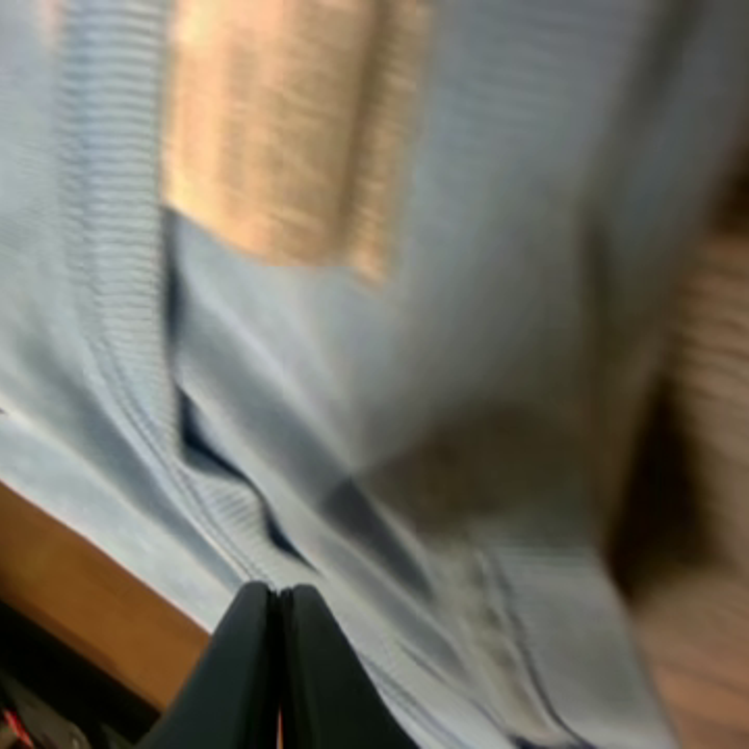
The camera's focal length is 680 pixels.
(1) How far apart are the jaw tips and the cloth @ (327, 429)?
Solution: 2.8 cm
(2) From where the fingers are now, what move reaches the small tag @ (294, 69)? Give all three directions.
Solution: 0.2 cm to the right, 7.1 cm up, 0.7 cm forward
